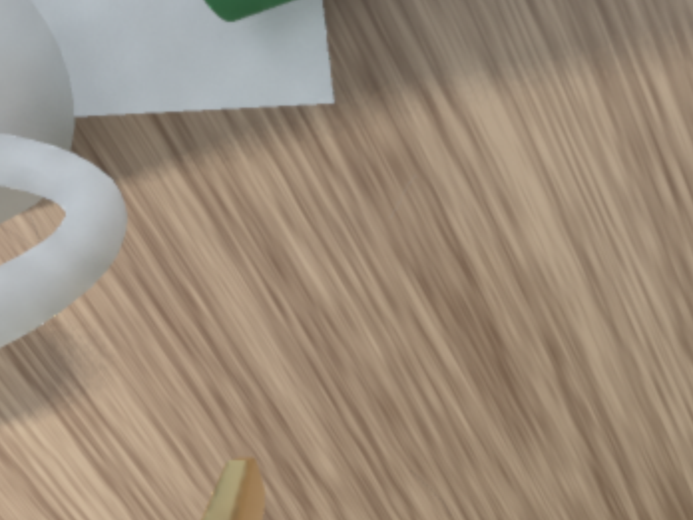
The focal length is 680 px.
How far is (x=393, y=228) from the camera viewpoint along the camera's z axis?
0.503 feet

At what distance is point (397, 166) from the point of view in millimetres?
147

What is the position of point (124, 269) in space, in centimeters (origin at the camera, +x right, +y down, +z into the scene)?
(-5.4, 0.2, 17.3)

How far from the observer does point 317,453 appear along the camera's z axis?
184mm

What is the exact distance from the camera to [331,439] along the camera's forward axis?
18.1 cm

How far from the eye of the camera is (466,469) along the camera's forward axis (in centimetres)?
17.7

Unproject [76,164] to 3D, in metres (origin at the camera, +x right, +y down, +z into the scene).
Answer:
(-0.050, -0.018, 0.130)

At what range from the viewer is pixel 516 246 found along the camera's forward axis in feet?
0.488

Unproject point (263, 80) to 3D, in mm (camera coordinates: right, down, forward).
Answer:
(-17, -38, 145)

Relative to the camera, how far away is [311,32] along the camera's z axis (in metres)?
0.139

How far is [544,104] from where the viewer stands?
0.135 metres

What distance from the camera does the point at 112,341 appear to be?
0.600 feet
